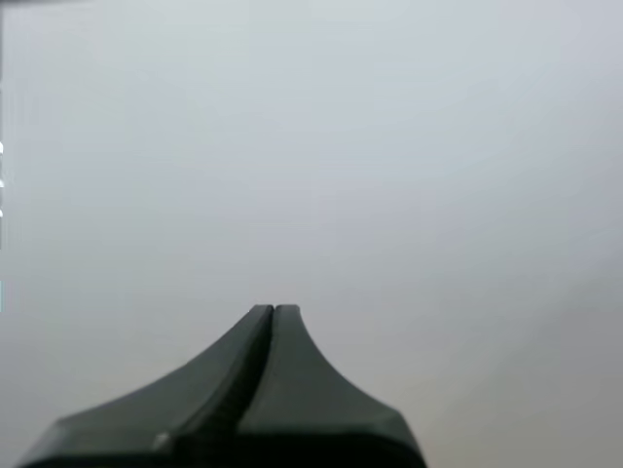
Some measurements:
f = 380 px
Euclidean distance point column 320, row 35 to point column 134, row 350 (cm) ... 35.5
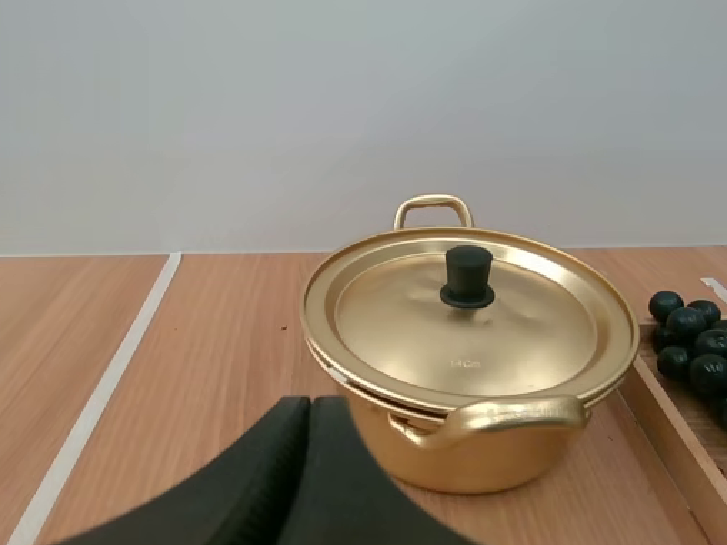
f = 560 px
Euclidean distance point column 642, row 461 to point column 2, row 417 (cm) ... 35.9
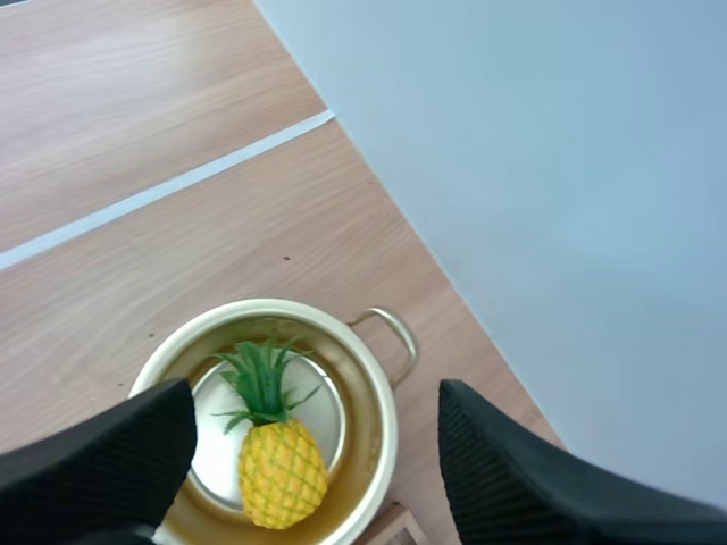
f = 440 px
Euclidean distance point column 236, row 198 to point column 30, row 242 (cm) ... 16.1
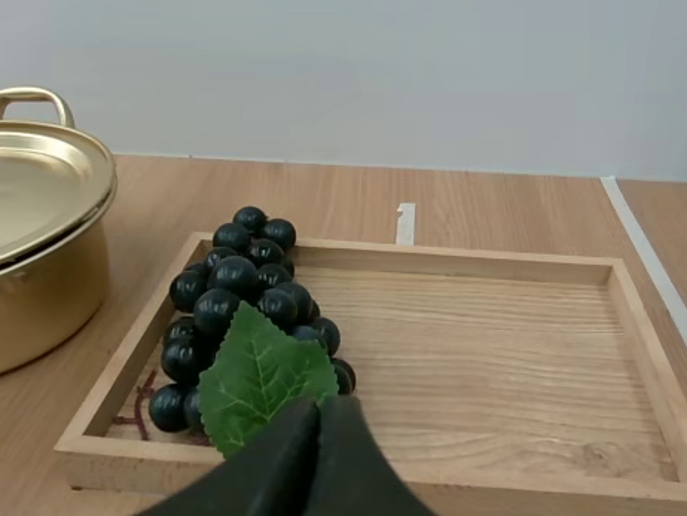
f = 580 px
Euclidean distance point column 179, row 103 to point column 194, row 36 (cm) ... 5.8
